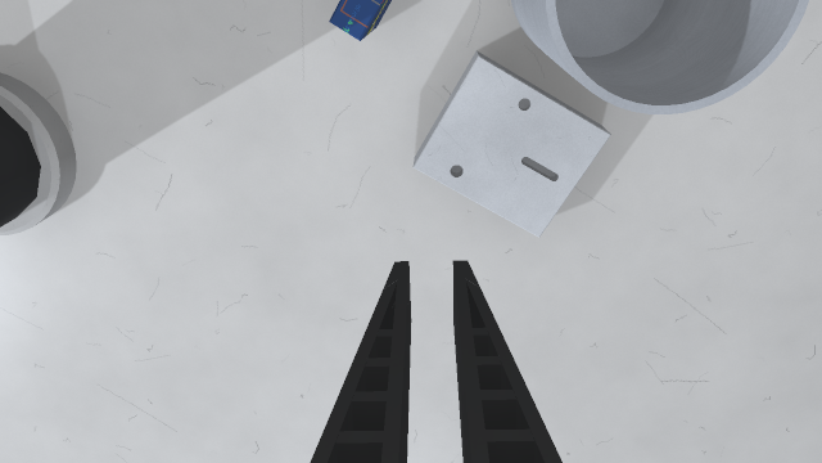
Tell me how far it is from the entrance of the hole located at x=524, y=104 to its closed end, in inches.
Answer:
0.2 in
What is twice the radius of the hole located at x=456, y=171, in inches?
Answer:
0.3 in
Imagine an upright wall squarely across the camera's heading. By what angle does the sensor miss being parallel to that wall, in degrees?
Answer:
68 degrees
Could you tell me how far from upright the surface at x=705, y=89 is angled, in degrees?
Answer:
1 degree
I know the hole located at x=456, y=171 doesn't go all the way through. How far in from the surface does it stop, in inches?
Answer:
0.3 in
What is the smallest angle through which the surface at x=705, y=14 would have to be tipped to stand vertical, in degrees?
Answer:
0 degrees
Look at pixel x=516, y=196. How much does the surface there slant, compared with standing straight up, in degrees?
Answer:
90 degrees
